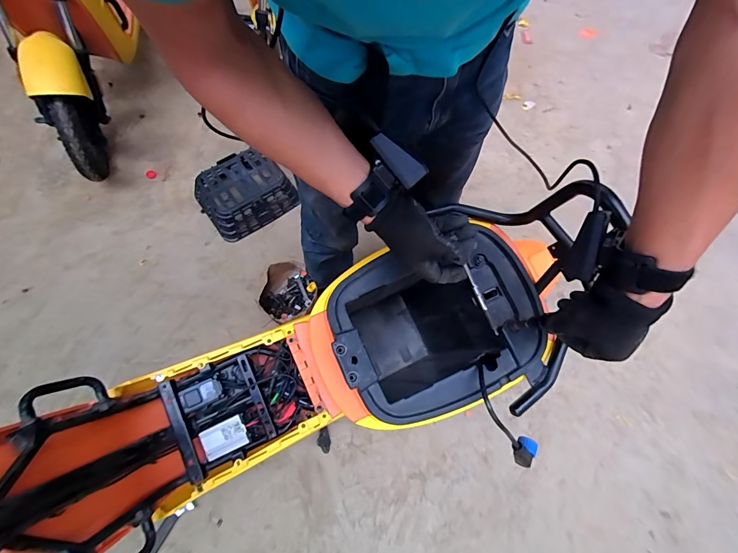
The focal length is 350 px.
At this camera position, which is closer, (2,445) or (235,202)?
(2,445)

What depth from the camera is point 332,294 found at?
52.7 cm

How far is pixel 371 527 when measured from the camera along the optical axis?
0.931m

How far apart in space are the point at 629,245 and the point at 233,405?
81.6 cm

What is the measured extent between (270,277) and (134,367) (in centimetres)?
48.2

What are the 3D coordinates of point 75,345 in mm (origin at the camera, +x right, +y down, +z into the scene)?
(-891, 210, 1057)

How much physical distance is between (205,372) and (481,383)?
0.633 m

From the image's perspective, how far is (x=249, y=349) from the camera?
826 millimetres

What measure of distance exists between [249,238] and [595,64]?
5.851 feet

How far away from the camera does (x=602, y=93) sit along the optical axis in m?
1.589

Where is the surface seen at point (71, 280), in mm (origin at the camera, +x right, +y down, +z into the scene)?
(-996, 13, 1165)

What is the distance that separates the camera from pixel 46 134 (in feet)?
4.517

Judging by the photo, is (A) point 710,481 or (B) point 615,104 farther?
(B) point 615,104

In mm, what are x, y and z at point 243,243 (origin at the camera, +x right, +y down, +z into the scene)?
(-439, -114, 1217)

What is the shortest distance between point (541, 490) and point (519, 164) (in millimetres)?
1102

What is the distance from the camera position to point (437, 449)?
99.9 centimetres

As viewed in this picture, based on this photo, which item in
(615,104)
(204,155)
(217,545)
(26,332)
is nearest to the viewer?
(217,545)

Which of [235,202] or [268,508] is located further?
[235,202]

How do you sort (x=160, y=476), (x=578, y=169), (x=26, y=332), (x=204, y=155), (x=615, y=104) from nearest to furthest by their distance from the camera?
(x=578, y=169) < (x=160, y=476) < (x=26, y=332) < (x=204, y=155) < (x=615, y=104)

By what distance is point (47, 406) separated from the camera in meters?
0.939

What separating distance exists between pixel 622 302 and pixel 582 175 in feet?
0.514

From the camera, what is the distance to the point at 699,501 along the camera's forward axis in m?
0.962

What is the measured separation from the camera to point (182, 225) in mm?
1223
